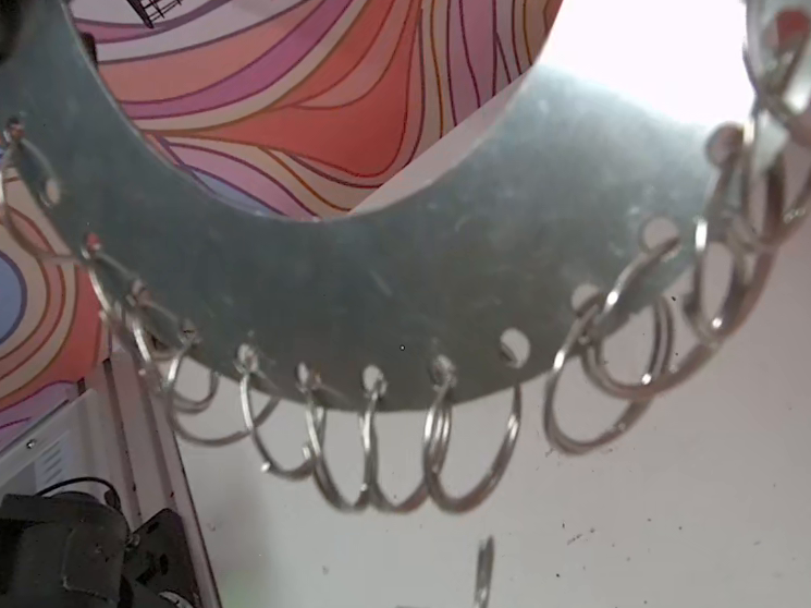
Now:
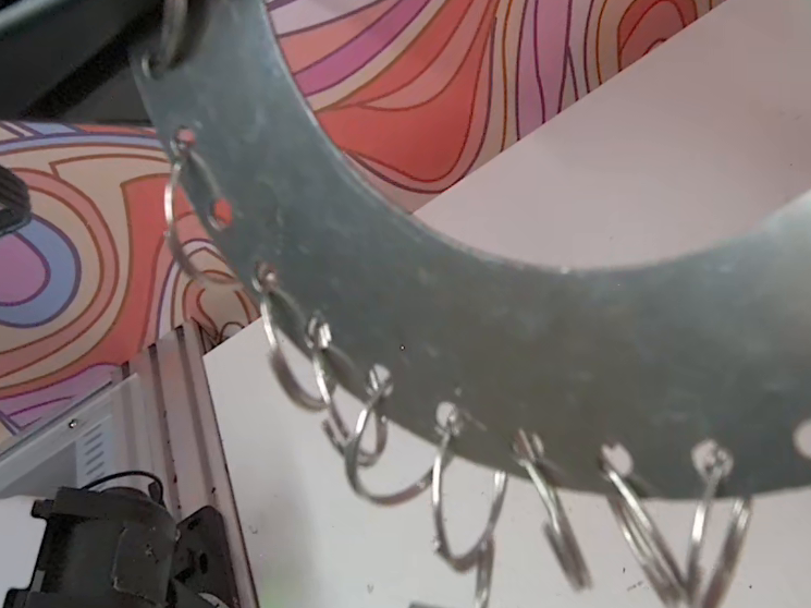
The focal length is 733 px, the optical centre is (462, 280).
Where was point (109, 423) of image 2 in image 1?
[67, 440]
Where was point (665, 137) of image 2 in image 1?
hidden
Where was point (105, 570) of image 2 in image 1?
[54, 571]
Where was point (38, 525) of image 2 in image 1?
out of view
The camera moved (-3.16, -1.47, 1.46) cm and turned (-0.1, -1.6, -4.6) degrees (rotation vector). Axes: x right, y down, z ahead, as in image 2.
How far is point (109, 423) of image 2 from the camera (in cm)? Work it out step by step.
In image 1: (67, 440)
Lens distortion: small, but non-square pixels can throw off triangulation
Depth ~ 65.0 cm
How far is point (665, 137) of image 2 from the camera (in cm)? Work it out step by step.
In image 1: hidden, so can't triangulate
Depth ~ 62.2 cm
